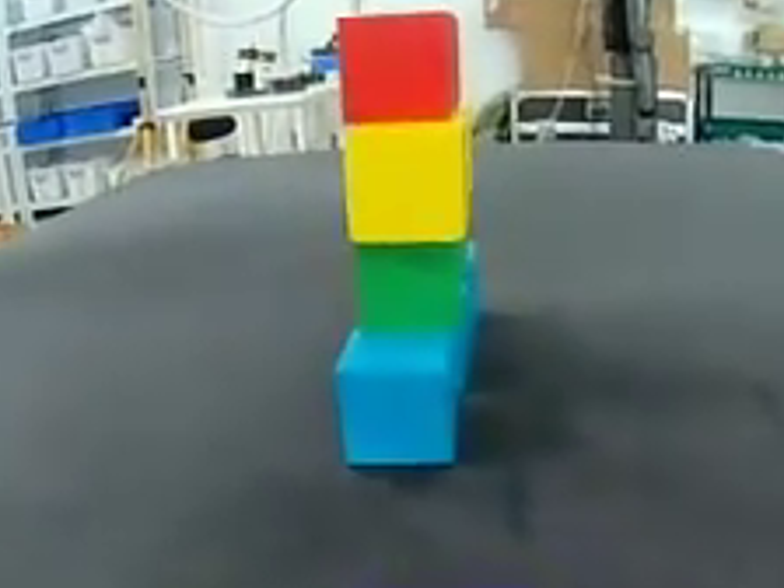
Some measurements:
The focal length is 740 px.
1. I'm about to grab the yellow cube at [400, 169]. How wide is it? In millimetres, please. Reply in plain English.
For the yellow cube at [400, 169], the width is 31mm.
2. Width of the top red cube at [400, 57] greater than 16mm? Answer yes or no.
Yes
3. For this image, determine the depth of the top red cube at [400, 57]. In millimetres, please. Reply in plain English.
The top red cube at [400, 57] is at a depth of 186mm.
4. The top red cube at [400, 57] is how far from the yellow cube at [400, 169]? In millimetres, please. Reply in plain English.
The estimated distance from the top red cube at [400, 57] to the yellow cube at [400, 169] is 32mm.
